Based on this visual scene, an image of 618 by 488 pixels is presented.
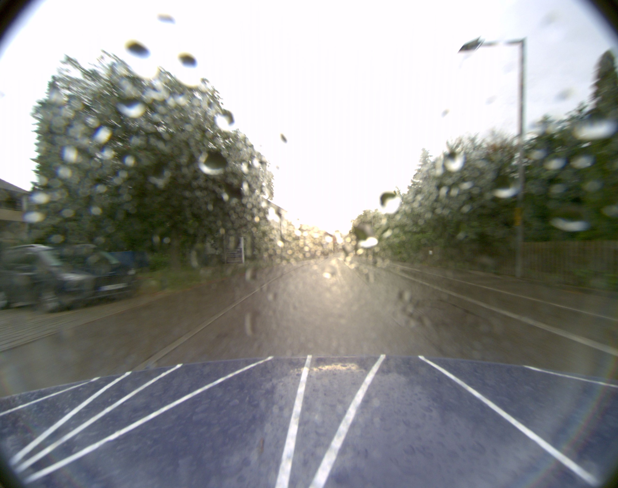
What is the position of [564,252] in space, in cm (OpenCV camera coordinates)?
(720, 18, 613)

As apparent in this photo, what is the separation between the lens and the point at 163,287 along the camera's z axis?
23.7 ft

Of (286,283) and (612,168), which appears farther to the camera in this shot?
(286,283)

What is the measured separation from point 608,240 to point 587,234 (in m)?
0.42

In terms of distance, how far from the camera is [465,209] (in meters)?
8.02

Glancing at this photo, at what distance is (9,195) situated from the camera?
2115cm

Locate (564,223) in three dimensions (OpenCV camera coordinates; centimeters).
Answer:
(757, -68, 645)

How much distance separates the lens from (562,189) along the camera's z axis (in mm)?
6523

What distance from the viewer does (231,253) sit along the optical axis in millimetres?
13730

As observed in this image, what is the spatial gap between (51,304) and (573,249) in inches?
517

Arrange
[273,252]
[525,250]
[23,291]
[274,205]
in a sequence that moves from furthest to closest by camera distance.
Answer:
[274,205], [273,252], [525,250], [23,291]

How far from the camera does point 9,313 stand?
19.6ft

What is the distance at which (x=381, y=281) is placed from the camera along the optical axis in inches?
386

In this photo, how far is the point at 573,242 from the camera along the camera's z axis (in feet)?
21.1

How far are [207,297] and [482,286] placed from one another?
31.7 feet

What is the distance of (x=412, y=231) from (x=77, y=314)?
1953 centimetres

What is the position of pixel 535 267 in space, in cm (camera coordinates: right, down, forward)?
(713, 67, 686)

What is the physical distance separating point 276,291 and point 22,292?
6.40 meters

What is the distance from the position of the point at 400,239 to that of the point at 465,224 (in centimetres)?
1172

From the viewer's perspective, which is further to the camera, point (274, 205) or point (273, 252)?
point (274, 205)

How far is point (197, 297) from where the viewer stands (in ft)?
22.3

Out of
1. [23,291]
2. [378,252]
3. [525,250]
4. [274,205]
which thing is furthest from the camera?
[274,205]

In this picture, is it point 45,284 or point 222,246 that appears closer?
point 45,284
